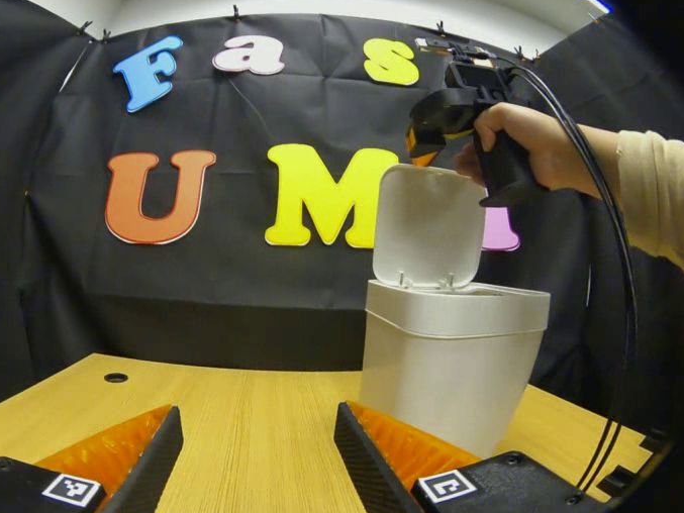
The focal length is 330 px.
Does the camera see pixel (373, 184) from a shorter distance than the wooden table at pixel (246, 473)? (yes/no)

No

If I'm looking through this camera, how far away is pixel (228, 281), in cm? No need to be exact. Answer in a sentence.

Pixel (228, 281) appears at a camera distance of 72 cm.

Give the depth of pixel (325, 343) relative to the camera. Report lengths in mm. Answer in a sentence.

Pixel (325, 343) has a depth from the camera of 748 mm.

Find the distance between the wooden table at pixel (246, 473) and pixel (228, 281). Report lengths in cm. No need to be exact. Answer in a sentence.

In the real scene, the wooden table at pixel (246, 473) and pixel (228, 281) are separated by 51 cm, point to point.

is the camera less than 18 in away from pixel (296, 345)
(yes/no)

No

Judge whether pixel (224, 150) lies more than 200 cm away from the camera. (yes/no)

No

